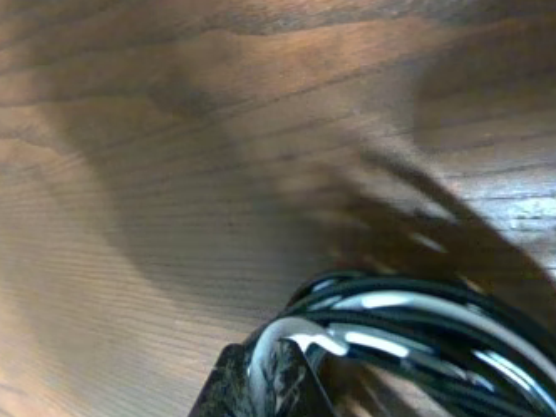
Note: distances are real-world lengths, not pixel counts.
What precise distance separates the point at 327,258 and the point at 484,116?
0.192 ft

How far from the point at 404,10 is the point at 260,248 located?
8.2 cm

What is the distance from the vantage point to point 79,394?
13.41 inches

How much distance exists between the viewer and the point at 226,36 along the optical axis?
0.446 feet

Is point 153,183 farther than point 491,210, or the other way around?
point 153,183

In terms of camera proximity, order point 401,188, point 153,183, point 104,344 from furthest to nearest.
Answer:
point 104,344, point 153,183, point 401,188

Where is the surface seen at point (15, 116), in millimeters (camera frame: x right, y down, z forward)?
(-117, -41, 235)

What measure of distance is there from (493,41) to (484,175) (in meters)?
0.026

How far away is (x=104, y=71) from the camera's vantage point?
176 millimetres

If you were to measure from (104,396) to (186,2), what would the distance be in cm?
24.8

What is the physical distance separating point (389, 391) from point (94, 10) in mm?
143

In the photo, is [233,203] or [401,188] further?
[233,203]

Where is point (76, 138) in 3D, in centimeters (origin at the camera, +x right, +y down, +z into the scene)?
(-7.9, -2.7, 20.8)

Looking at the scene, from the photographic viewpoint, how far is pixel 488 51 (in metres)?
0.099

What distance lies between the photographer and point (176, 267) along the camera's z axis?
0.198m

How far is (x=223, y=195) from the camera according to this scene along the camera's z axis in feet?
0.536

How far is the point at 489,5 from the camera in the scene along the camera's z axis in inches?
3.75

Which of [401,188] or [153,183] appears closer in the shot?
[401,188]

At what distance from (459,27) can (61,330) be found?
0.288 meters

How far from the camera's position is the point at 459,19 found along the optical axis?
0.326 ft

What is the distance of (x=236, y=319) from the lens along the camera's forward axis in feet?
0.613

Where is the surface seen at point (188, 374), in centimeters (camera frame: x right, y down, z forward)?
(-3.8, 7.0, 22.8)

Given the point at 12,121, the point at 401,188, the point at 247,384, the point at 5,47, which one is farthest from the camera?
the point at 12,121
